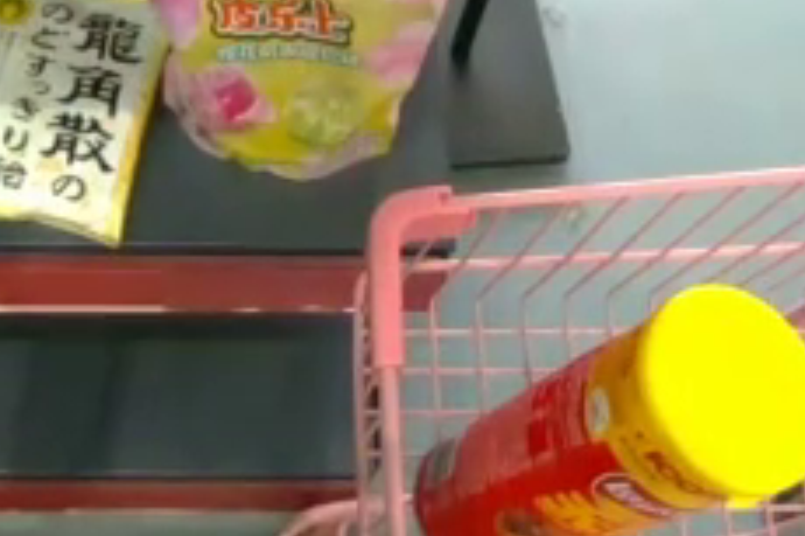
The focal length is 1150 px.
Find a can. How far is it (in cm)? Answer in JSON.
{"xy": [666, 429], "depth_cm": 36.1}
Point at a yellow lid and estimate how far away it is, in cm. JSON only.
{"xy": [729, 380], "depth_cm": 37.3}
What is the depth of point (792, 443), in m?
0.366
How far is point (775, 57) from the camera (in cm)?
151.5
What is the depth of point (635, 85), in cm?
147.8
